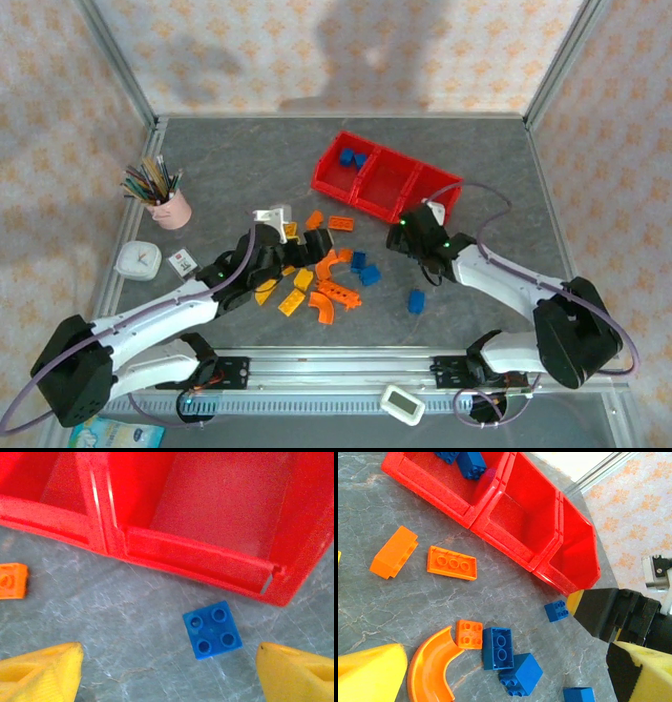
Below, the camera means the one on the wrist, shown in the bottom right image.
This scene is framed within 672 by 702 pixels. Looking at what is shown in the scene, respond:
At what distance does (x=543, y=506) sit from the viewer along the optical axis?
1.304 feet

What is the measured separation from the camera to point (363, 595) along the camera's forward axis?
0.196m

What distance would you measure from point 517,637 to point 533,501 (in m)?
0.271

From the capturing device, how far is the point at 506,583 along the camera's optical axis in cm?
32.4

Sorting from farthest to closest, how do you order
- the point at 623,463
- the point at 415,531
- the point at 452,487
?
the point at 623,463 → the point at 452,487 → the point at 415,531

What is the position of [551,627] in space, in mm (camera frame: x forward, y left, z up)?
(354, -84, -86)

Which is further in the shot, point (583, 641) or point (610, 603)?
point (583, 641)

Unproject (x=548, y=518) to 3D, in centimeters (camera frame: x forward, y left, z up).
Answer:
(35.8, -8.1, 10.4)

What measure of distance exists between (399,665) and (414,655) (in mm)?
115

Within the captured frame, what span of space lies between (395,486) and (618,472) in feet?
2.413

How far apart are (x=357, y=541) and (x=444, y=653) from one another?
14.8cm

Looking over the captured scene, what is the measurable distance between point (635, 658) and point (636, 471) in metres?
0.795

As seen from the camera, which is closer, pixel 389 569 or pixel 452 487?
pixel 389 569

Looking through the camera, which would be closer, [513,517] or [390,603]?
[390,603]

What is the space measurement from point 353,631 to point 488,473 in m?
0.270

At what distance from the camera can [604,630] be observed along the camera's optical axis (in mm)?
225

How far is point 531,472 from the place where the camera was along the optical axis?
1.214 feet

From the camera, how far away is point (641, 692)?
0.215 feet

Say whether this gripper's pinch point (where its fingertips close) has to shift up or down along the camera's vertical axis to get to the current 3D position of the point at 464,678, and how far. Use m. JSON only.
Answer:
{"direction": "down", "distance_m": 0.078}

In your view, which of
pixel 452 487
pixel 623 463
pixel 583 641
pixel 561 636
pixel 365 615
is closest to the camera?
pixel 365 615

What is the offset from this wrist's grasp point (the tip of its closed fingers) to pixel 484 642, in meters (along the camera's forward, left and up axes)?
(0.158, 0.023, -0.045)

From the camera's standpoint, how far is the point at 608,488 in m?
0.720

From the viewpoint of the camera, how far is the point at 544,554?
0.320 meters

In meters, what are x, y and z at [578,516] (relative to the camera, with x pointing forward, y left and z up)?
(0.424, -0.157, 0.128)

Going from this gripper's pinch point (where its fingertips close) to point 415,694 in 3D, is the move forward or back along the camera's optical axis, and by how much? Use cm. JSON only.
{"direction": "forward", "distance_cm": 8.6}

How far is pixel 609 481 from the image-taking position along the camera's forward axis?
28.32 inches

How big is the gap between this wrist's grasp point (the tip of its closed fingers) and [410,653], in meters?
0.149
